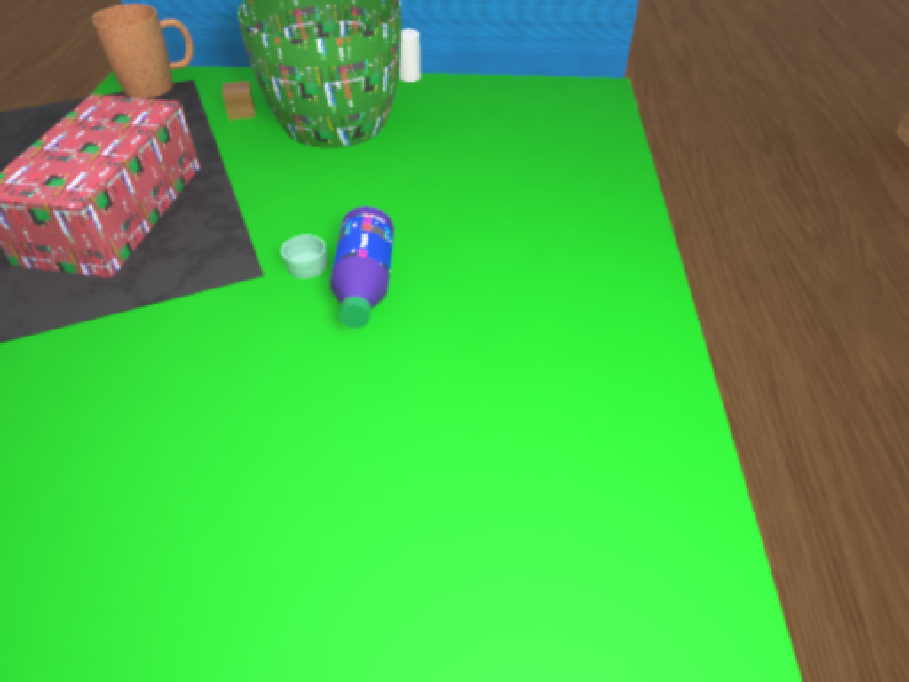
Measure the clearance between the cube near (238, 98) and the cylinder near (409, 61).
233 millimetres

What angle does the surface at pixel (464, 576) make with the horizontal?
0°

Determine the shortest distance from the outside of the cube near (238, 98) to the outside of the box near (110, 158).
132 millimetres

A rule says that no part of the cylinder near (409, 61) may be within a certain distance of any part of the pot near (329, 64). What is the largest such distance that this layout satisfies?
66 millimetres

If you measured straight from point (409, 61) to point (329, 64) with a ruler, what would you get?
264 millimetres

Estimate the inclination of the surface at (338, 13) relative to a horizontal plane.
86°

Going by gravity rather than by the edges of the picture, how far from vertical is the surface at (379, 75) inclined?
7°

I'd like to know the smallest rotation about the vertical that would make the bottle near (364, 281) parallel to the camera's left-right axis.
90°

